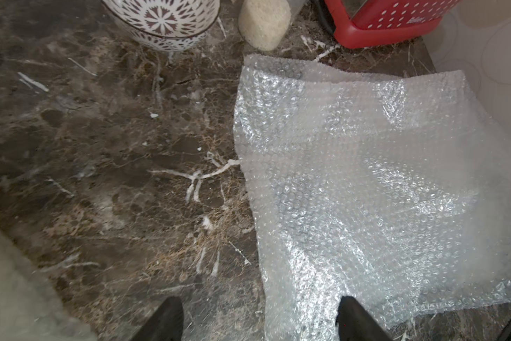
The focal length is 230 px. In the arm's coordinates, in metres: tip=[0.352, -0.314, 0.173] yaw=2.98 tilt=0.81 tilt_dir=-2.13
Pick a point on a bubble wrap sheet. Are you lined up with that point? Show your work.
Bubble wrap sheet: at (398, 206)
Going straight down, the gripper lands at: (200, 271)
Gap right in the picture ≈ 0.280 m
Gap up in the picture ≈ 0.073 m
Picture right, in the arm's axes = (cos(yaw), sin(yaw)) = (cos(2.98), sin(2.98)) = (-0.987, 0.161)
Picture up, in the arm's axes = (-sin(yaw), cos(yaw)) = (-0.161, -0.987)
Move = gap right * picture right + gap up * picture up = 0.280 * (-0.987, 0.161) + 0.073 * (-0.161, -0.987) = (-0.288, -0.027) m
Target = tip + move = (0.352, -0.314) + (-0.288, -0.027) = (0.064, -0.341) m
Length of the move = sqrt((-0.288)^2 + (-0.027)^2) = 0.289 m
Lined up (within 0.02 m)? 0.289 >= 0.02, so no
